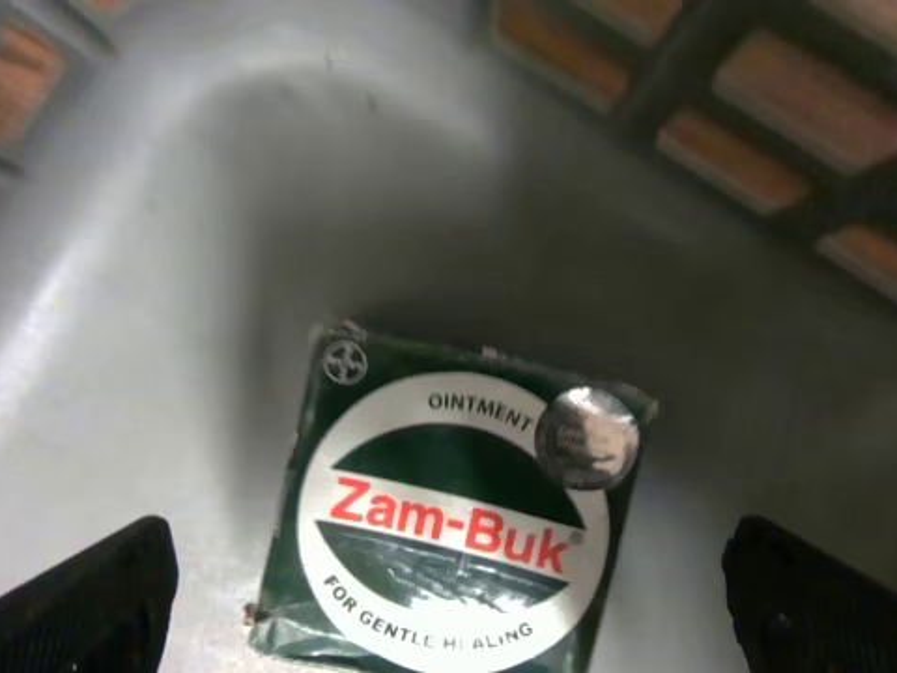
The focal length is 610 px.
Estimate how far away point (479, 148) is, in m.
0.133
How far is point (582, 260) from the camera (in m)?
0.134
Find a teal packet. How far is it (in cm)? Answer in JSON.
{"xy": [462, 475], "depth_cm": 10.7}
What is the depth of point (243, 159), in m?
0.132
